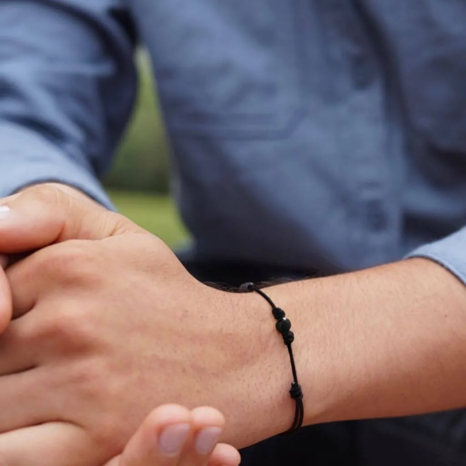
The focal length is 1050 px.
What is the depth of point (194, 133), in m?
0.531
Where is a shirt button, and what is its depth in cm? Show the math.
Pixel: (362, 72)
Edges: (358, 55), (364, 88)
Size in the image = √((364 − 358)² + (88 − 55)²) = 34 px
Real size ≈ 1.6 cm
Distance = focal length × real size / size in the image = 1050 × 1.6 / 34 = 49.4 cm
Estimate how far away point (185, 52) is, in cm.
52.3
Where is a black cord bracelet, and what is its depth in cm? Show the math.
Pixel: (287, 340)
Edges: (255, 284), (299, 428)
Size in the image = √((299 − 255)² + (428 − 284)²) = 151 px
Real size ≈ 5.4 cm
Distance = focal length × real size / size in the image = 1050 × 5.4 / 151 = 37.5 cm
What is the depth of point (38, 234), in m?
0.373
